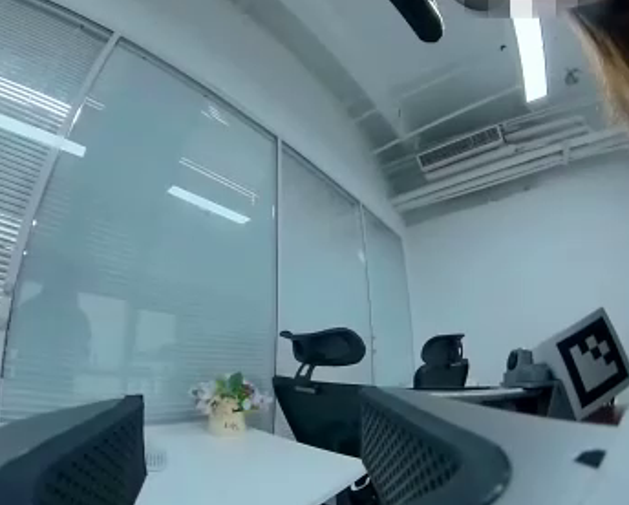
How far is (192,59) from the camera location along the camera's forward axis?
121.4cm

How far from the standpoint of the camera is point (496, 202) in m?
3.05

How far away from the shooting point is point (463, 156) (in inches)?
105.97

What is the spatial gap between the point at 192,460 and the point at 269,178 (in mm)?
1363

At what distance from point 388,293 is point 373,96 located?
1914mm

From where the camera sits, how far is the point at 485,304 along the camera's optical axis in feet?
9.23

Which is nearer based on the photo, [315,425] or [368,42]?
[315,425]

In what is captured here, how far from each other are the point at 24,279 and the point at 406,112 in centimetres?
330.9

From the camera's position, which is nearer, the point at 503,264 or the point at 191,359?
the point at 191,359

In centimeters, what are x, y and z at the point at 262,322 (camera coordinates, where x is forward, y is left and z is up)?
(123.8, 23.3, -32.9)

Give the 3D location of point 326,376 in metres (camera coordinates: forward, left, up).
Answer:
(1.555, -0.088, -0.718)

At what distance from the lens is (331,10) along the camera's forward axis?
1.77 meters

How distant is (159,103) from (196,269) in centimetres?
77.7

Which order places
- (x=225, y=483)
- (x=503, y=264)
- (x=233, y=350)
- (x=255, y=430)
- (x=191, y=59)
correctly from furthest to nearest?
(x=503, y=264) → (x=191, y=59) → (x=233, y=350) → (x=255, y=430) → (x=225, y=483)

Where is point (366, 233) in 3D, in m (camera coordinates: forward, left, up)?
(2.504, -0.467, 0.170)

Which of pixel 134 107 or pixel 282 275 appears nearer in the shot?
pixel 134 107

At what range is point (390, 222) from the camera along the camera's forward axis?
3.10 m

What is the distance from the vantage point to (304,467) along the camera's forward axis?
57.2cm

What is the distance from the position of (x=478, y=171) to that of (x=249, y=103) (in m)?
2.39

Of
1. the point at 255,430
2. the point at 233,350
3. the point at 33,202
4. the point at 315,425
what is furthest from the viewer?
the point at 233,350

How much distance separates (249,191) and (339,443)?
1.19 metres

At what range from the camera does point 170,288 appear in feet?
2.95

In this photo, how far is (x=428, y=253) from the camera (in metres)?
3.28
